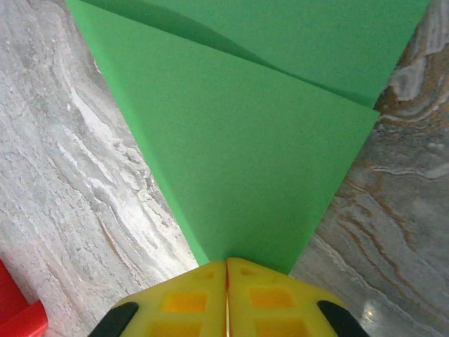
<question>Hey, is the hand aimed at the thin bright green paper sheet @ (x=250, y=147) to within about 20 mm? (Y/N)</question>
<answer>N</answer>
